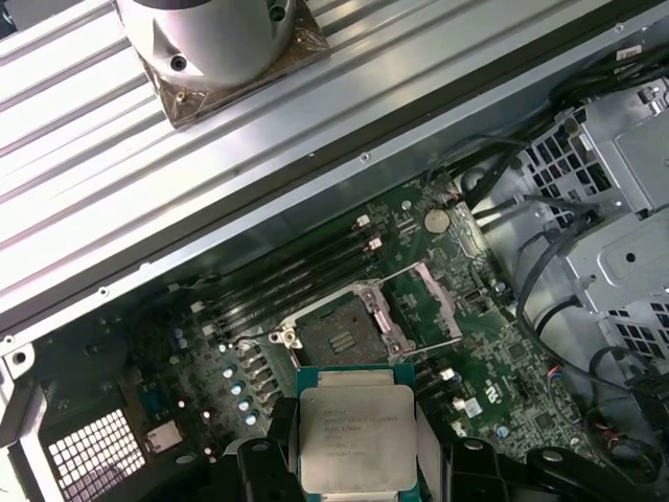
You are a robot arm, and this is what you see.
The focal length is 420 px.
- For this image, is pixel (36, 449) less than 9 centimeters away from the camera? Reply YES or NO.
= NO.
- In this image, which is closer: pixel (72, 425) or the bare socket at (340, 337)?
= pixel (72, 425)
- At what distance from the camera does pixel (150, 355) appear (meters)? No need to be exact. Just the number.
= 0.34
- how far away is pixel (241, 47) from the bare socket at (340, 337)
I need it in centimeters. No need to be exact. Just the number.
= 24
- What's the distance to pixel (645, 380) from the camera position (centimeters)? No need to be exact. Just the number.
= 28
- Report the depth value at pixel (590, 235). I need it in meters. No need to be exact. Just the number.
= 0.26
